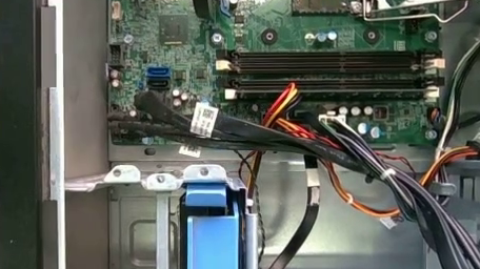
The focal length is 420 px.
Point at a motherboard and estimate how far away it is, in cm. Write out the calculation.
Location: (240, 1)
Opposite edges: (108, 23), (438, 23)
Size in pixels = 438 - 108 = 330 px
True size ≈ 24.4 cm
Depth = focal length × true size / size in pixels = 420 × 24.4 / 330 = 31.1 cm
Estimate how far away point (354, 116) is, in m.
0.303
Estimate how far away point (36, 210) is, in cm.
15.8
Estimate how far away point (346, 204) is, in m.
0.326
